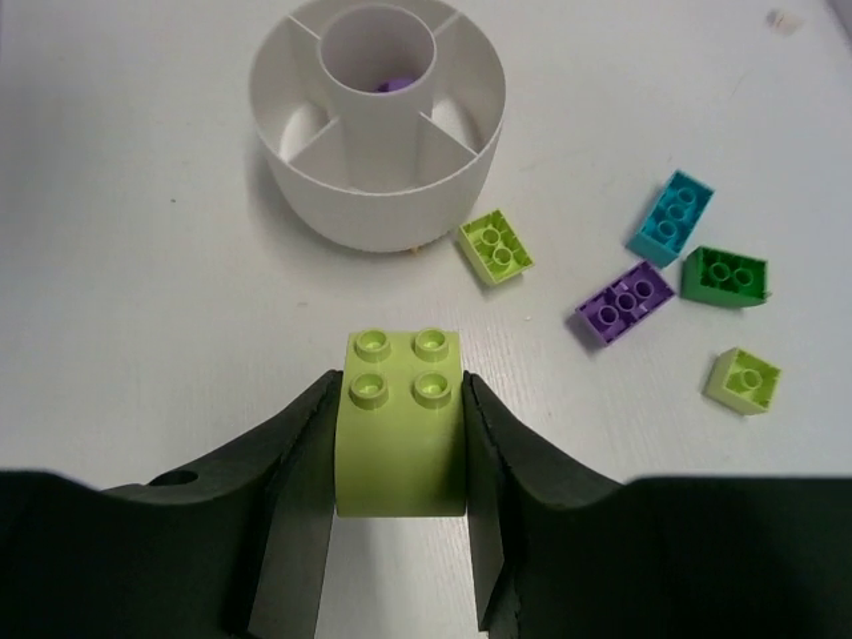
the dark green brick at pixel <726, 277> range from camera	35.1 cm
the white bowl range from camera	30.1 cm
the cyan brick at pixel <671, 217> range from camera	36.4 cm
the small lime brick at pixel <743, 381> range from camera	33.1 cm
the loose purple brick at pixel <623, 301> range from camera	35.0 cm
